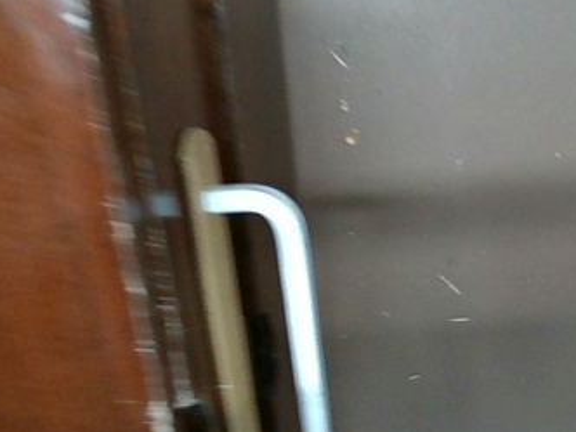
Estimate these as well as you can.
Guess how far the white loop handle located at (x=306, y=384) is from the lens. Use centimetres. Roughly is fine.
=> Close to 24 cm.
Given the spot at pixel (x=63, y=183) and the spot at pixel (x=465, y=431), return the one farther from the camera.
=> It would be the spot at pixel (x=465, y=431).
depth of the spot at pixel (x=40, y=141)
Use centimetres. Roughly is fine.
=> 18 cm, roughly.
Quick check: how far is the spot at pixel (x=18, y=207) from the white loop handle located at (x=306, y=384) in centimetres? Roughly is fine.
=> About 11 cm.
